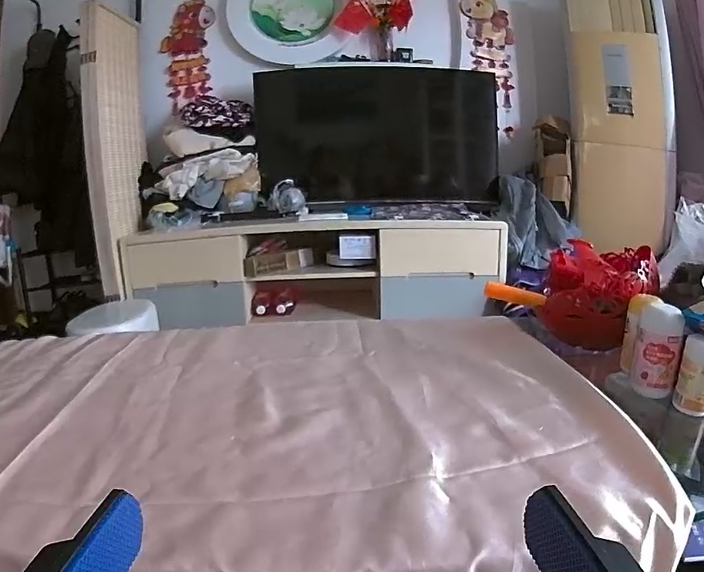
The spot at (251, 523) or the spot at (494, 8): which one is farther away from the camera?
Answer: The spot at (494, 8) is further.
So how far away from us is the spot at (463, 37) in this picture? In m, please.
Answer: It's 2.04 m away.
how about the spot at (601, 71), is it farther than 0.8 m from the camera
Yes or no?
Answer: Yes.
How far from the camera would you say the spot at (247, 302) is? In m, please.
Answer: I'd say 1.78 m.
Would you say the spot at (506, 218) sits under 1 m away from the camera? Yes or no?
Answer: No.
